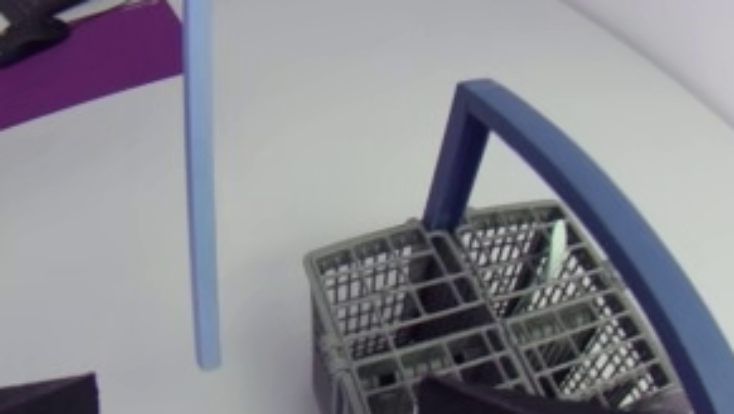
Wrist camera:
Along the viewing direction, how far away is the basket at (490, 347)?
9.4 in.

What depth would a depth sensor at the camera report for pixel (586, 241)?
11.3 in.

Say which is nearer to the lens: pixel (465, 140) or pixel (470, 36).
Pixel (465, 140).

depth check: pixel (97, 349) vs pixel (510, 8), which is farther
Pixel (510, 8).

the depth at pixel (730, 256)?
18.1 in.

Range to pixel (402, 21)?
28.8 in.

